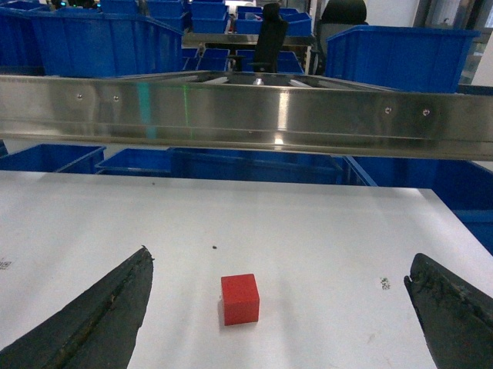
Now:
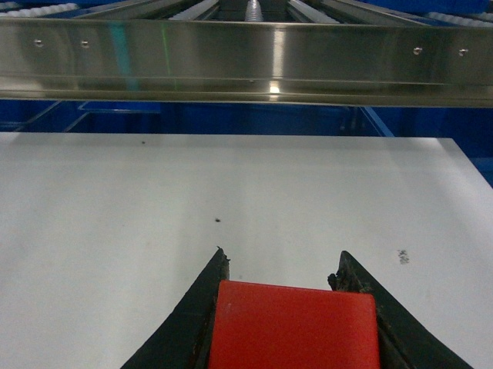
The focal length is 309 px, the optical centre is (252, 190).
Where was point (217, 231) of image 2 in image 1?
[213, 256]
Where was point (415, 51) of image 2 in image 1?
[386, 110]
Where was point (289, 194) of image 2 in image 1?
[281, 229]
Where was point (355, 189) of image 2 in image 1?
[342, 227]
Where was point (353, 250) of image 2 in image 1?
[338, 276]
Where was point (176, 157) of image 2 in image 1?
[181, 196]
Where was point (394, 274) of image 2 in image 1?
[376, 298]
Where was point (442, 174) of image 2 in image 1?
[422, 217]
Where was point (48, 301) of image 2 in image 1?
hidden
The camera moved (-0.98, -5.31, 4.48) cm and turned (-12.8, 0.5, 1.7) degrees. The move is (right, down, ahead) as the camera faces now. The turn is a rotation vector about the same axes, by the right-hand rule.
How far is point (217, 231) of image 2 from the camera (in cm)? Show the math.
Same point in image 1: (213, 256)
Lens distortion: small
With the camera's turn undone = (213, 256) rotated by (12.8, -0.5, -1.7) degrees = (212, 187)
Shift in y = 187 − 231 = -44 px
Pixels from centre = 187 − 190 = -3 px
Depth = (focal length × move down − pixels from centre × move ahead) / shift = (309 × (-5.31) − (-3) × 4.48) / (-44) = (-1640.79 − (-13.44)) / (-44) = -1627.35 / (-44) = 37.0 cm
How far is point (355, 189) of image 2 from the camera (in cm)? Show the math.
Same point in image 1: (342, 227)
Lens distortion: small
With the camera's turn undone = (342, 227) rotated by (12.8, -0.5, -1.7) degrees = (339, 155)
Shift in y = 155 − 189 = -34 px
Pixels from centre = 155 − 190 = -35 px
Depth = (focal length × move down − pixels from centre × move ahead) / shift = (309 × (-5.31) − (-35) × 4.48) / (-34) = (-1640.79 − (-156.8)) / (-34) = -1483.99 / (-34) = 43.6 cm
